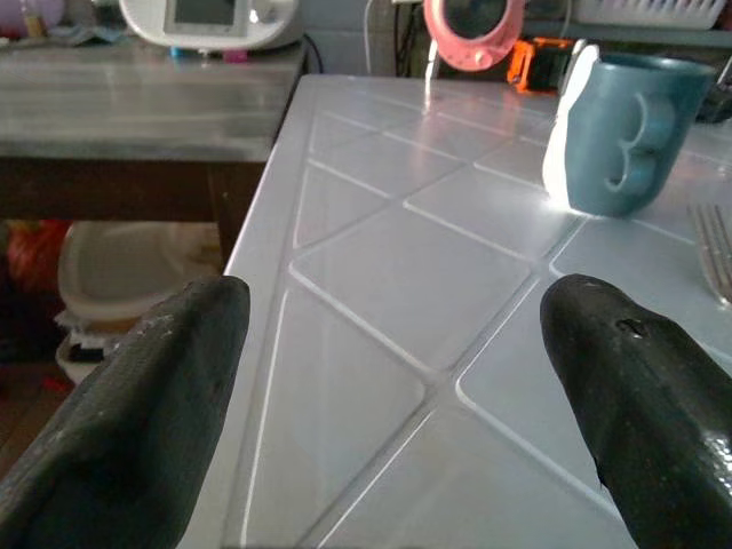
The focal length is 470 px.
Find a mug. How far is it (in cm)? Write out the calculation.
Pixel: (629, 108)
Endpoints: (557, 114), (678, 148)
Apparent span = √((678 − 557)² + (148 − 114)²) = 126 px
Real span ≈ 7.2 cm
Depth = focal length × real span ÷ apparent span = 470 × 7.2 ÷ 126 = 26.9 cm
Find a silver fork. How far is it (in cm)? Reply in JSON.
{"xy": [707, 217], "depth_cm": 31.3}
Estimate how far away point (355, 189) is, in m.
0.328
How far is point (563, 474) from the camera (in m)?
0.147
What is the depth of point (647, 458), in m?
0.065
